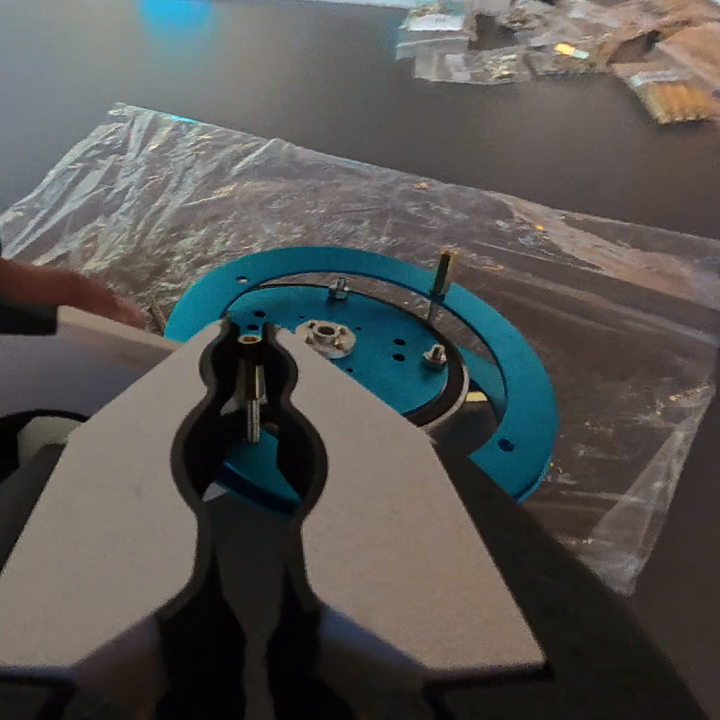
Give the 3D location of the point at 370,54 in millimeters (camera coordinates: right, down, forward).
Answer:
(0, -187, 384)

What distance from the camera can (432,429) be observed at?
0.592ft

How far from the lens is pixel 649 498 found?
21.0 centimetres

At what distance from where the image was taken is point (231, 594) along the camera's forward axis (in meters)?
0.174

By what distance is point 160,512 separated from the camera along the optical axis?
0.078 m

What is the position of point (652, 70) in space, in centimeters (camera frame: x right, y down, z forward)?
(15.6, -15.9, 37.7)

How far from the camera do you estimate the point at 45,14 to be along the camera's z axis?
1.316 ft

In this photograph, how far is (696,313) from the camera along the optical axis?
0.869 feet

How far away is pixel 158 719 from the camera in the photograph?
0.495 feet

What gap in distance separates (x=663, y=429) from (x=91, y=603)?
0.694ft

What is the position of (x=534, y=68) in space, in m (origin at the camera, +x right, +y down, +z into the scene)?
(0.094, -0.168, 0.380)

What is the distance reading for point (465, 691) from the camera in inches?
2.47

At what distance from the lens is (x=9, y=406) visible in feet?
0.391
